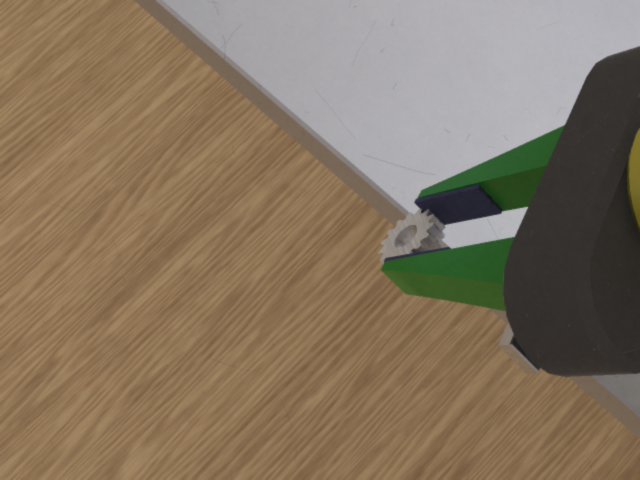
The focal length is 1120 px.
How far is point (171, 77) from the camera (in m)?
1.43
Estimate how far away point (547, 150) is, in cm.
41.8
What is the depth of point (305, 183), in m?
1.38
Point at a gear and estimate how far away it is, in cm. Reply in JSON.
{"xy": [413, 235], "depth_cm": 46.8}
